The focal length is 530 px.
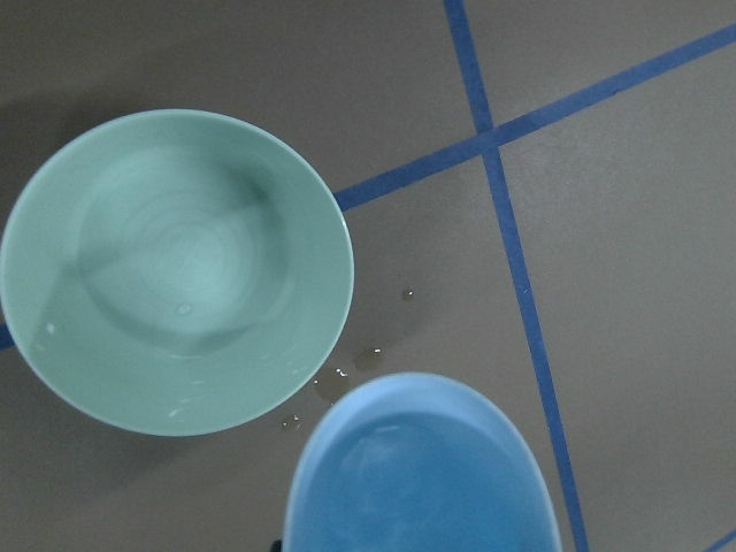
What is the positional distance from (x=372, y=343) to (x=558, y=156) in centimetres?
13.9

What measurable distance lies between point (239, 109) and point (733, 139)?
0.295m

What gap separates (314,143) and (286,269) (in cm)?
5.7

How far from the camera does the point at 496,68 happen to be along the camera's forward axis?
10.01 inches

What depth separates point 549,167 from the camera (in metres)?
0.280

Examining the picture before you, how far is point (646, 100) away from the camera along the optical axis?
291 mm

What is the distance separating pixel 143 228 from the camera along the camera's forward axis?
21.3cm

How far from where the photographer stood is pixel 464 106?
0.254 metres

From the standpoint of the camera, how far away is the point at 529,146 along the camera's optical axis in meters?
0.273

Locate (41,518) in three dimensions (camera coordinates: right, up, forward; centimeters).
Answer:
(-14.7, -11.0, 23.7)

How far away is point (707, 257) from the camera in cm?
34.4

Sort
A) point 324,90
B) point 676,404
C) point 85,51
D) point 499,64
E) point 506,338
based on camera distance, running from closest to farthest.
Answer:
point 85,51 → point 324,90 → point 499,64 → point 506,338 → point 676,404

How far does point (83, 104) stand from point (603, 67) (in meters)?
0.245

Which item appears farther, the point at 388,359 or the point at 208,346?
the point at 388,359

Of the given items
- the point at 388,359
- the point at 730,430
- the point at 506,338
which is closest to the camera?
the point at 388,359

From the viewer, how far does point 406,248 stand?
0.867 ft

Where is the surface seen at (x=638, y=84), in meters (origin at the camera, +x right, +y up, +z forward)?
(0.146, 0.103, 0.286)

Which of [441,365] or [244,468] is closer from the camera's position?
[244,468]

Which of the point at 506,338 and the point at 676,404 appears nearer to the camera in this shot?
the point at 506,338

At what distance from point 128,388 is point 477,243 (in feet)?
0.583

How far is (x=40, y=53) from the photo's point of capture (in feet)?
0.622

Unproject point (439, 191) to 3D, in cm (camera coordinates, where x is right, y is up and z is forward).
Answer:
(3.5, 4.1, 26.2)

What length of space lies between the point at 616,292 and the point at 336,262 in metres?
0.198
